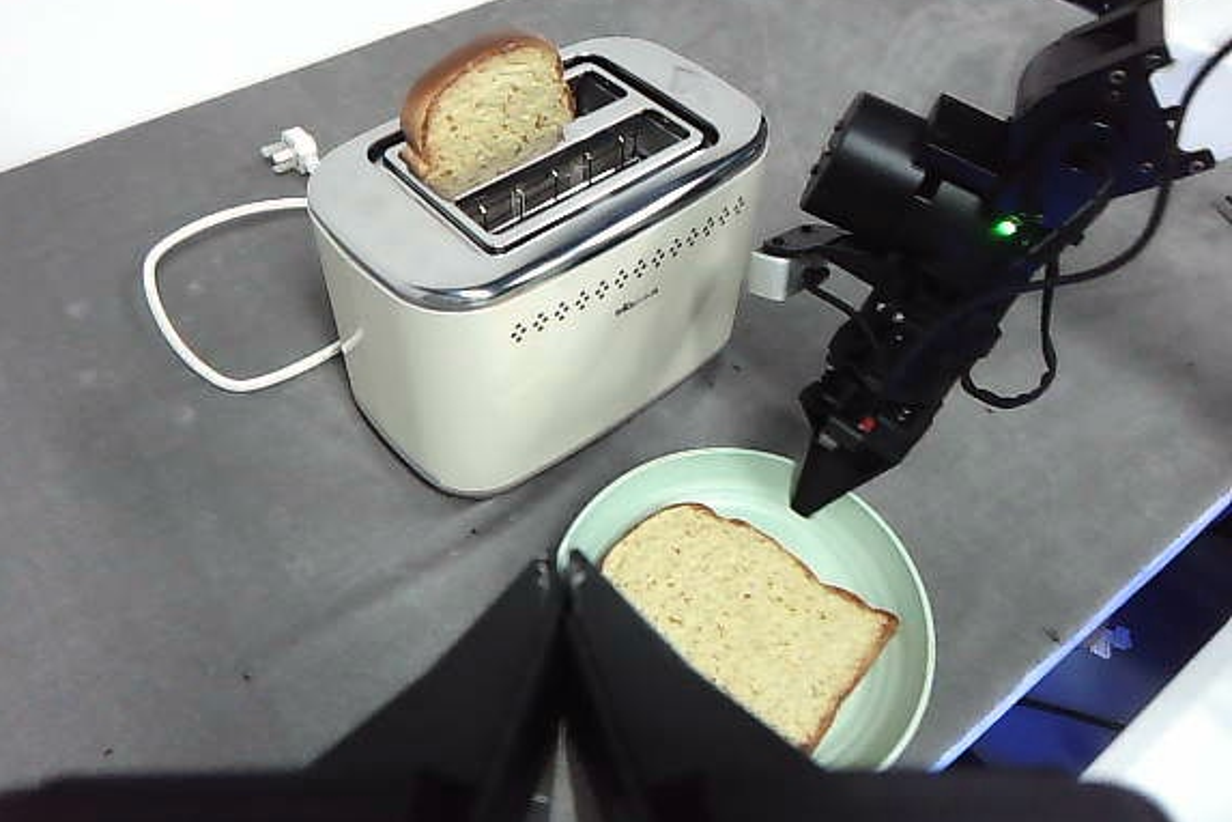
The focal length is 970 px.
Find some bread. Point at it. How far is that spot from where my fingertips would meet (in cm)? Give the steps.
Where the fingertips would meet: at (559, 581), depth ≈ 13.3 cm
Bread: at (781, 640), depth ≈ 50.4 cm
Ahead = object depth - fingertip depth = 50.4 - 13.3 = 37.1 cm
Right of the fingertips ≈ 11.4 cm
Down from the fingertips ≈ 10.5 cm
Straight-line distance = √(ahead² + right² + down²) = √(37.1² + 11.4² + 10.5²) = 40.2 cm
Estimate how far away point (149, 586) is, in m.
0.559
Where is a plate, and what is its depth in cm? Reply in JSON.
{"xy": [848, 545], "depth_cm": 54.5}
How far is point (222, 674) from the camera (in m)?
0.524
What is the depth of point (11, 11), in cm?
74.6
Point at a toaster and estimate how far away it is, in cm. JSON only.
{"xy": [517, 313], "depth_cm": 47.3}
